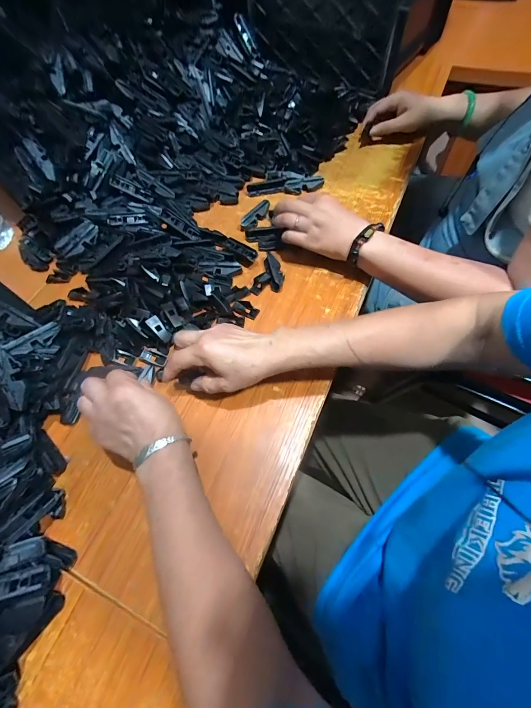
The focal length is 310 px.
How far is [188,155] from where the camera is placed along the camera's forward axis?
1.982 feet

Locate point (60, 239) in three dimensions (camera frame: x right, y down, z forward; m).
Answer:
(-0.350, -0.196, 0.530)

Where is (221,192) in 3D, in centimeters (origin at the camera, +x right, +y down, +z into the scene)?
(-8.3, -30.4, 58.4)

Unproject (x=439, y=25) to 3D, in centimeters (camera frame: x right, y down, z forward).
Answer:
(43.8, -82.9, 78.2)

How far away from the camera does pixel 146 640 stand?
30.3cm

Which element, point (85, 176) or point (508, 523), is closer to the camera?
point (508, 523)

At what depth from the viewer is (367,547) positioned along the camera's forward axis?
1.268 ft

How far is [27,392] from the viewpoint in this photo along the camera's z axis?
0.361 m

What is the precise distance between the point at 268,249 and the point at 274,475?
362 millimetres

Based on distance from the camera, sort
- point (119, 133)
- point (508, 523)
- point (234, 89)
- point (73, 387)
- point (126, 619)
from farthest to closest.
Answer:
point (234, 89) → point (119, 133) → point (73, 387) → point (126, 619) → point (508, 523)

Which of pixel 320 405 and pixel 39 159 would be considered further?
pixel 39 159

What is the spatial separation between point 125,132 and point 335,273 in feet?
1.593

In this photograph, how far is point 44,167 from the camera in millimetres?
518

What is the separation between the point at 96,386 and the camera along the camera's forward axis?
0.353 metres

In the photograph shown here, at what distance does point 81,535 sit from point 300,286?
43.1cm

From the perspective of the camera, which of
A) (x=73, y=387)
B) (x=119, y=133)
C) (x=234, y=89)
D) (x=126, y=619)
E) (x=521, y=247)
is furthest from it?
(x=234, y=89)

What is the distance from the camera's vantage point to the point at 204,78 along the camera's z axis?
0.638 m

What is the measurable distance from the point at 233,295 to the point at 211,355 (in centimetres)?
16.5

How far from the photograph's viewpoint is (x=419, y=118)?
59.6 cm

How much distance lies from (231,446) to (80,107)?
2.075ft

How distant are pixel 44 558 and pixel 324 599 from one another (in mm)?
314

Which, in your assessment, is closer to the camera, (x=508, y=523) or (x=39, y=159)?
(x=508, y=523)

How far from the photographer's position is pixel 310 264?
51.3 cm
